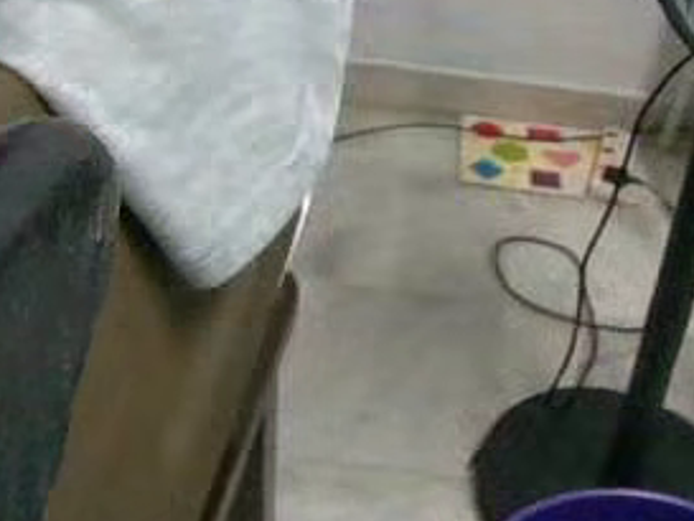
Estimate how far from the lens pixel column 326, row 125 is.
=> 16.4 inches
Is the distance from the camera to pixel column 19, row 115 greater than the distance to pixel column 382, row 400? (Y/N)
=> N
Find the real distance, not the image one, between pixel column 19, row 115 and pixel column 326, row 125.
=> 5.8 inches
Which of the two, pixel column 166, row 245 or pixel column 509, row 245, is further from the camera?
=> pixel column 509, row 245
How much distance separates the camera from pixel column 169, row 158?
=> 13.4 inches
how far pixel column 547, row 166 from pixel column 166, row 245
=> 48.9 inches
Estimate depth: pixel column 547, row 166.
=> 60.2 inches
